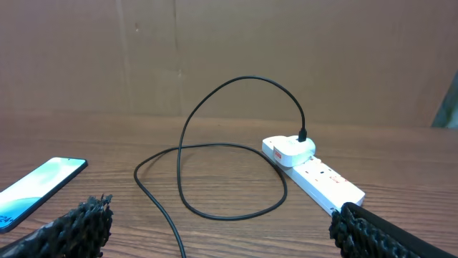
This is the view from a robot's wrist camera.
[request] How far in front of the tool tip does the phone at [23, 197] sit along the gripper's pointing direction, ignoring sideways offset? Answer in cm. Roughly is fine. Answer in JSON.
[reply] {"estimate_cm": 19}
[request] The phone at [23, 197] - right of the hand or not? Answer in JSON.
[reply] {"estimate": false}
